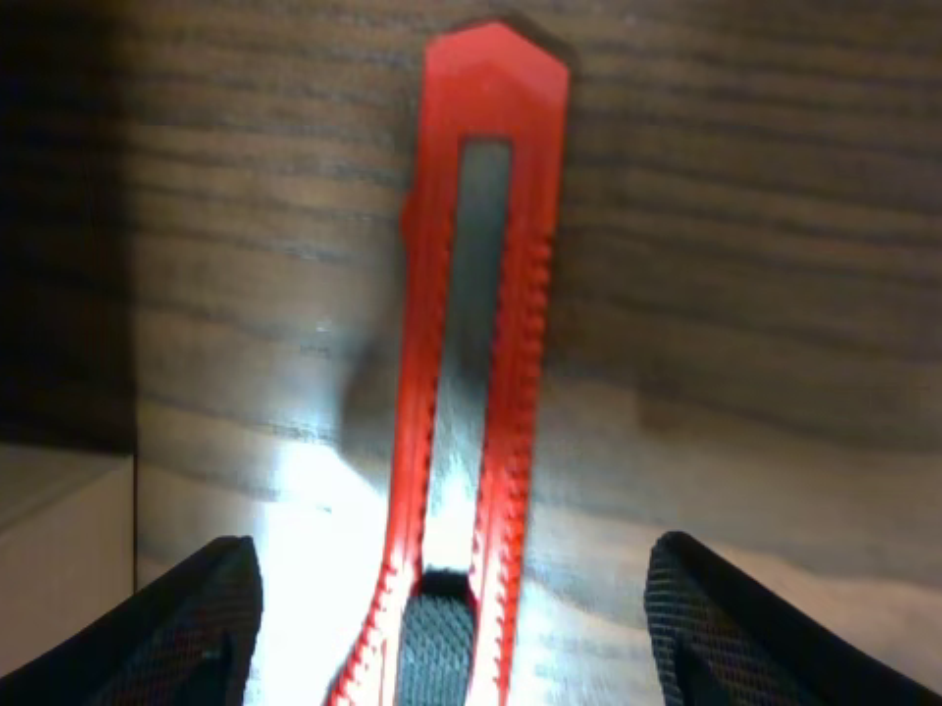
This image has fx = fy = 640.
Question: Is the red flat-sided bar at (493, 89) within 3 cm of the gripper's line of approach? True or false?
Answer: False

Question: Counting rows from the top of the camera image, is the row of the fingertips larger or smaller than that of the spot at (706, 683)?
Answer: The row number is smaller for the fingertips.

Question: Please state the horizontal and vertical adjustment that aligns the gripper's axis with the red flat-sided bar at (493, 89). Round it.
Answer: Move 1 cm right and 7 cm up.

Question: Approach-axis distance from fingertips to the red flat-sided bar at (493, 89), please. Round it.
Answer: 4 cm from the fingertips.

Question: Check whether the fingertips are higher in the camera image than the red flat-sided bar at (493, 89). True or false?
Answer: False.

